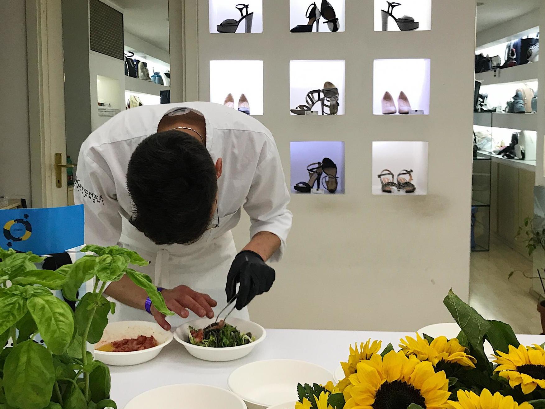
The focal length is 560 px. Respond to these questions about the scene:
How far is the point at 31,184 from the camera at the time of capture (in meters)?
3.29

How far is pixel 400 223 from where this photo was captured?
10.7 ft

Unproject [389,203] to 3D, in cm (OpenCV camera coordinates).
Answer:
(67, -1, 324)

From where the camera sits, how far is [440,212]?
3261 millimetres

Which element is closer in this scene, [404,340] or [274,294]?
[404,340]

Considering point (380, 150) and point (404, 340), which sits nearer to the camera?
point (404, 340)

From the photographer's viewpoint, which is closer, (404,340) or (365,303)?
(404,340)

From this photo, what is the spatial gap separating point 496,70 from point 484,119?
0.92ft

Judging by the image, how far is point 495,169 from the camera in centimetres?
332

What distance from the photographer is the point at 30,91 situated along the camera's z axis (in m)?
3.20

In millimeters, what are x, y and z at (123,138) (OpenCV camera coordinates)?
(-461, -204, 1695)

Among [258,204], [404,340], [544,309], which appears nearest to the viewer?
[404,340]

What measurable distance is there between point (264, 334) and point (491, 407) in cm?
89

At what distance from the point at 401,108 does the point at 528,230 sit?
3.48 ft

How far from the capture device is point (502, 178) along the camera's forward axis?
10.9 feet

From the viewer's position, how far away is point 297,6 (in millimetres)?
3270

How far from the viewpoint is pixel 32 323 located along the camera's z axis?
62cm

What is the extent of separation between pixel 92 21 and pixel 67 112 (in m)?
0.57

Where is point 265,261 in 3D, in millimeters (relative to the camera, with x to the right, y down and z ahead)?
(-23, 189, 1849)

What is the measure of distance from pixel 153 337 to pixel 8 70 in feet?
8.29

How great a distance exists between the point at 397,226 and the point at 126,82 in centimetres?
182

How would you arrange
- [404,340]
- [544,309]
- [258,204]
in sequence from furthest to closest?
[544,309] > [258,204] > [404,340]

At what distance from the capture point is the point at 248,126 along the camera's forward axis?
1857 mm
